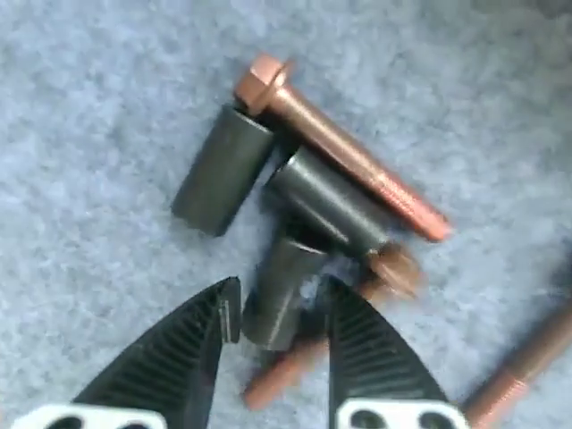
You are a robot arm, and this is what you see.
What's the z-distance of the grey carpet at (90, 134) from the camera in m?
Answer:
0.118
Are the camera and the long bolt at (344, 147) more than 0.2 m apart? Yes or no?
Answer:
No.
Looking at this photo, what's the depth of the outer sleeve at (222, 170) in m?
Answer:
0.110
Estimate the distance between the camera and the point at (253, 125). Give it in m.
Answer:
0.107
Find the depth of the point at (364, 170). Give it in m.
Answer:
0.112
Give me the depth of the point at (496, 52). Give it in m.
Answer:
0.106
